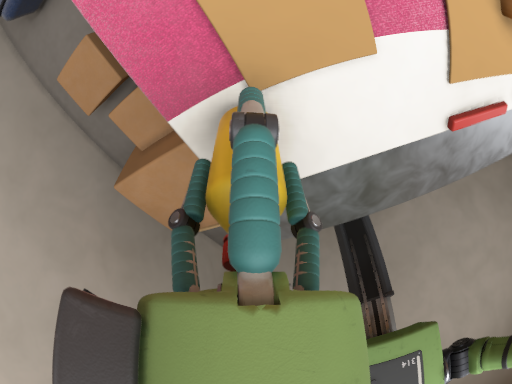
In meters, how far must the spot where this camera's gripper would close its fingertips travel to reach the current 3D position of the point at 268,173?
0.077

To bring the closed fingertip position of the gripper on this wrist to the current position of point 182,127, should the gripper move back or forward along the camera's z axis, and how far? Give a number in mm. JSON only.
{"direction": "forward", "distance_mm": 59}

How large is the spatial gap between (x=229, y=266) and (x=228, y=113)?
12.1 cm

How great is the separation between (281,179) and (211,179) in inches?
1.64

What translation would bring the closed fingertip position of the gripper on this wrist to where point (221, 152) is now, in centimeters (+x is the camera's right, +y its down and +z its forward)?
(-1.7, -0.2, -0.2)

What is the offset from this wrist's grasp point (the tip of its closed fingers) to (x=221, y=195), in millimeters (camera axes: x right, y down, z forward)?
(-13, 25, -20)

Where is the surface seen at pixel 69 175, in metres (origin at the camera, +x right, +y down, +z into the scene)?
(-1.051, -0.093, 0.795)

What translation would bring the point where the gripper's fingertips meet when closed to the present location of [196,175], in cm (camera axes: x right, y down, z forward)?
(-3.4, 1.3, 0.2)

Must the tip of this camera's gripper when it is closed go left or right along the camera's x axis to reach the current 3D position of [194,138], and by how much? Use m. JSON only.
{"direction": "left", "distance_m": 0.059}

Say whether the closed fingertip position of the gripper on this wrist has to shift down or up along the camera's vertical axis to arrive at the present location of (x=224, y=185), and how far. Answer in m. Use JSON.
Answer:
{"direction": "down", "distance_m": 0.020}

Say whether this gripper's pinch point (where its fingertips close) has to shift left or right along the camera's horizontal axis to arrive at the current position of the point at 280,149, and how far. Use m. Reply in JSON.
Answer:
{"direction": "right", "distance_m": 0.032}

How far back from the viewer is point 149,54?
0.127 m

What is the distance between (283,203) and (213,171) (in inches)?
1.83

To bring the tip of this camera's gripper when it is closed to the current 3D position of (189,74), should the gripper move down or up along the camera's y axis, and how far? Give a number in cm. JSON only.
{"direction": "up", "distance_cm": 7.7}

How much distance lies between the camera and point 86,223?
84.2 cm

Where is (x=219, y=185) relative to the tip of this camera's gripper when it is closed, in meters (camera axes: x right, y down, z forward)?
(-0.015, 0.020, -0.019)

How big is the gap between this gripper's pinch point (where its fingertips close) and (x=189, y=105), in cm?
9.0

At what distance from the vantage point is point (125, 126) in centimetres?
68.6

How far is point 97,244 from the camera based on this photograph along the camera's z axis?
34.34 inches

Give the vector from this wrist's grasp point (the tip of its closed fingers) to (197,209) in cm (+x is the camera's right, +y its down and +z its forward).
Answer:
(-2.9, 3.4, -1.5)
